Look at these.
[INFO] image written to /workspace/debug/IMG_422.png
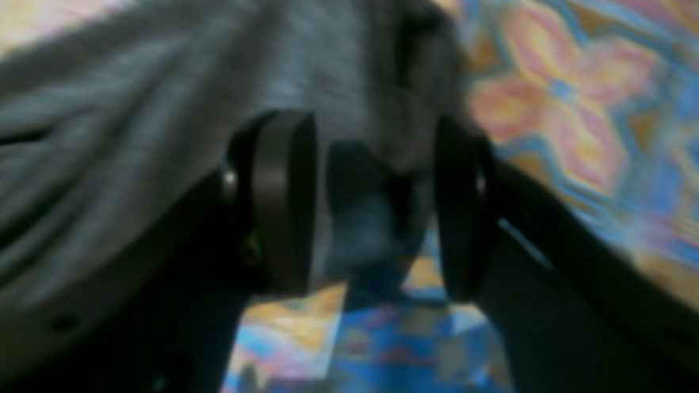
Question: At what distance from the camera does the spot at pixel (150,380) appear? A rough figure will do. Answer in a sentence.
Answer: Looking through the camera, the spot at pixel (150,380) is about 7 cm away.

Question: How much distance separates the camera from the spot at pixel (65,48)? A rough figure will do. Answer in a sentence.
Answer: The distance between the lens and the spot at pixel (65,48) is 17 cm.

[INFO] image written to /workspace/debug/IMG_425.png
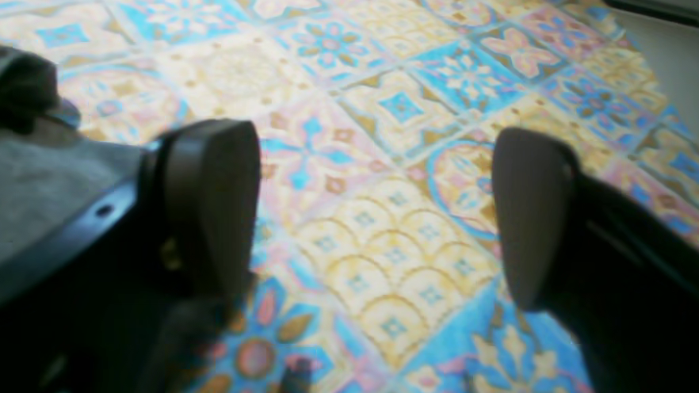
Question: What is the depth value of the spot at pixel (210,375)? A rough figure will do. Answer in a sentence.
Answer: Looking through the camera, the spot at pixel (210,375) is about 20 cm away.

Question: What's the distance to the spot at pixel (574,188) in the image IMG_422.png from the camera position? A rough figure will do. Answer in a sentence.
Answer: The distance between the camera and the spot at pixel (574,188) in the image IMG_422.png comes out to 17 cm.

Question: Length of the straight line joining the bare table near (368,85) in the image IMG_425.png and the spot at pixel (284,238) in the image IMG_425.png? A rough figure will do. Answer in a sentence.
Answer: As the crow flies, the bare table near (368,85) in the image IMG_425.png to the spot at pixel (284,238) in the image IMG_425.png is 15 cm.

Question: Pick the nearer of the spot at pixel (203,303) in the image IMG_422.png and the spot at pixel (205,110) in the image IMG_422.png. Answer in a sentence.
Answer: Between the spot at pixel (203,303) in the image IMG_422.png and the spot at pixel (205,110) in the image IMG_422.png, the lens is nearest to the spot at pixel (203,303) in the image IMG_422.png.

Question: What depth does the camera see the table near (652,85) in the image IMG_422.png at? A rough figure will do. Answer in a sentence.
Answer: The table near (652,85) in the image IMG_422.png is at a depth of 17 cm.

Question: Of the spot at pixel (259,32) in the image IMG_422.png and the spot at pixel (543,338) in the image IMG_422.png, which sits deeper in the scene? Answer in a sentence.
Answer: Between the spot at pixel (259,32) in the image IMG_422.png and the spot at pixel (543,338) in the image IMG_422.png, the more distant from the lens is the spot at pixel (259,32) in the image IMG_422.png.

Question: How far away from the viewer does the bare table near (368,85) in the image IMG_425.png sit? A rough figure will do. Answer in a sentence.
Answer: Looking through the camera, the bare table near (368,85) in the image IMG_425.png is about 33 cm away.

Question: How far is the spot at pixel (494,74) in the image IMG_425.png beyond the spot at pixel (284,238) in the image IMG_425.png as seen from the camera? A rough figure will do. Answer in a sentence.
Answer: The spot at pixel (494,74) in the image IMG_425.png is farther from the camera than the spot at pixel (284,238) in the image IMG_425.png by 13 cm.

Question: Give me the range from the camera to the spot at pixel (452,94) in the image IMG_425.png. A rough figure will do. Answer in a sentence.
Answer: The spot at pixel (452,94) in the image IMG_425.png appears at a camera distance of 35 cm.

